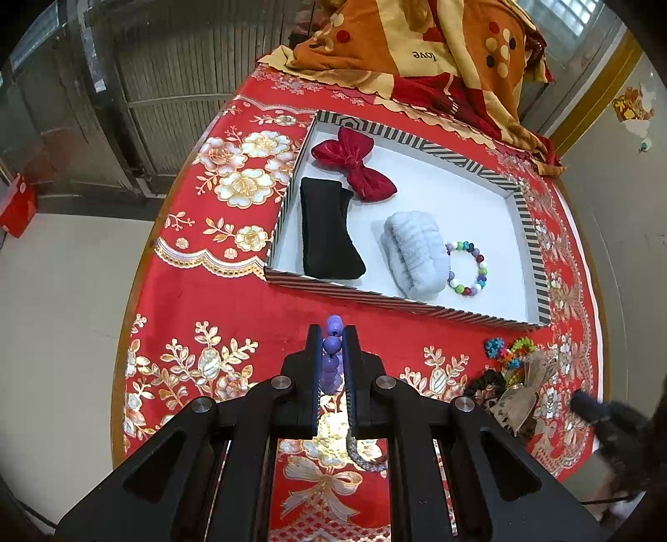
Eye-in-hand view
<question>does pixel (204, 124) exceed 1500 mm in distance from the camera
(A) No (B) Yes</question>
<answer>A</answer>
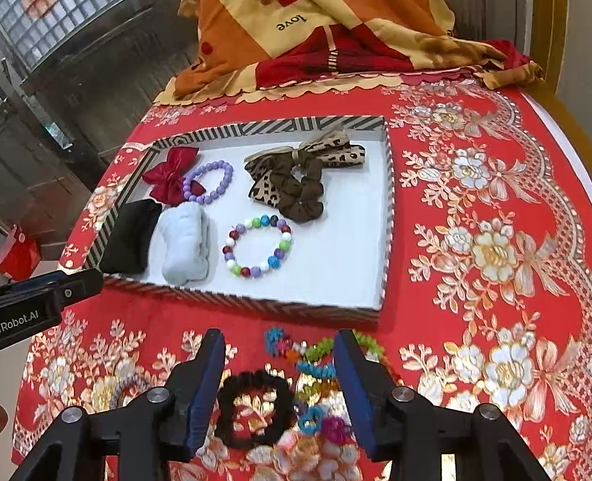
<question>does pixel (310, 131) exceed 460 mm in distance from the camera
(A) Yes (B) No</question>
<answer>B</answer>
